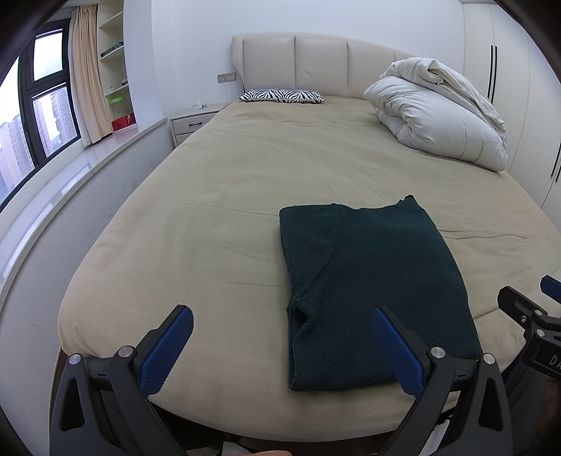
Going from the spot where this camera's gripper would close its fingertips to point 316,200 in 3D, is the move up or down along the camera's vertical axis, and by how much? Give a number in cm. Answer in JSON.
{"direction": "up", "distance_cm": 11.1}

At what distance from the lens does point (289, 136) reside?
625 millimetres

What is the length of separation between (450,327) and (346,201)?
0.915ft

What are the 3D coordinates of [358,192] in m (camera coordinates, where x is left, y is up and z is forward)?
(-0.160, 0.103, 0.409)

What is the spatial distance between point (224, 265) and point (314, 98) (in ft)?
5.049

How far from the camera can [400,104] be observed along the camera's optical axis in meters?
0.617

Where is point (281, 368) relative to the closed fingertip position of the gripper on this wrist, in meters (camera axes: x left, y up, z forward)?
(-0.002, -0.085, 0.051)

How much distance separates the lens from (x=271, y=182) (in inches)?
16.90

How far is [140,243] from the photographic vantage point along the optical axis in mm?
310

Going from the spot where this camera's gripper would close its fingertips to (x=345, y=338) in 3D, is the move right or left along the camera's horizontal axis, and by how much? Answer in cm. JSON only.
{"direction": "right", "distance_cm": 5.9}

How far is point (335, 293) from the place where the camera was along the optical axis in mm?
212

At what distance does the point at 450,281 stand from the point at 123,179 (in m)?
1.771

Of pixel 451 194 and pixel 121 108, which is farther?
pixel 121 108

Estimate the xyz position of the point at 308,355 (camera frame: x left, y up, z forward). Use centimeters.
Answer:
(-2.4, -9.5, 16.5)

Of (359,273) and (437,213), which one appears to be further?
(437,213)

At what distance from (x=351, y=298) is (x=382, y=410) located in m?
0.122

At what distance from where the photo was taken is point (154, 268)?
273mm

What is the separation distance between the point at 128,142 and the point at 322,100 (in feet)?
4.875

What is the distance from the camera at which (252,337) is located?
0.206m

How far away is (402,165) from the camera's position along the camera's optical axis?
1.702 feet

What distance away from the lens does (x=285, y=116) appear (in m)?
0.871

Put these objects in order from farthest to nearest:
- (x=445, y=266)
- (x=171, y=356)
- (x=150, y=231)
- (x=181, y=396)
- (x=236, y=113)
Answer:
1. (x=236, y=113)
2. (x=150, y=231)
3. (x=445, y=266)
4. (x=181, y=396)
5. (x=171, y=356)

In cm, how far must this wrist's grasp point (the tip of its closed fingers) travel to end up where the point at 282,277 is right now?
13.1

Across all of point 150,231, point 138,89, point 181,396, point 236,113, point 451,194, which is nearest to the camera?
point 181,396

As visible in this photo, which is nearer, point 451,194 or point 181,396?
point 181,396

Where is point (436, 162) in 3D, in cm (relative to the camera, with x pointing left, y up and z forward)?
(-54.5, 28.1, 56.7)

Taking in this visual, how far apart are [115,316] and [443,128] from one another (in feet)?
3.244
